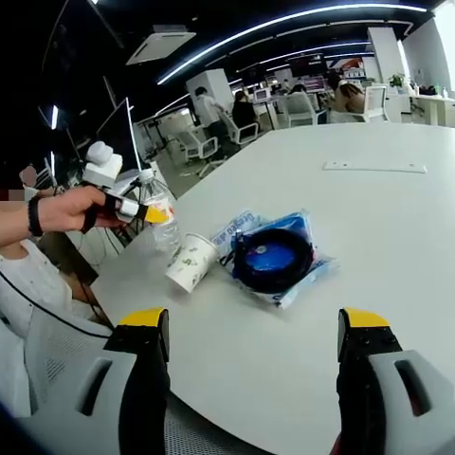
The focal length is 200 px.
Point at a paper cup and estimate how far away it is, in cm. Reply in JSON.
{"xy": [197, 253], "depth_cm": 29.1}
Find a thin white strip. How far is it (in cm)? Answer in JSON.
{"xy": [193, 59], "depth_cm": 364.9}
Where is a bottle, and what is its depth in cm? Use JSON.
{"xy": [155, 194], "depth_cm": 35.3}
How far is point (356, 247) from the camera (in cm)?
26.3
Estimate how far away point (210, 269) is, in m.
0.328
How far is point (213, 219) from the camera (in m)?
0.463
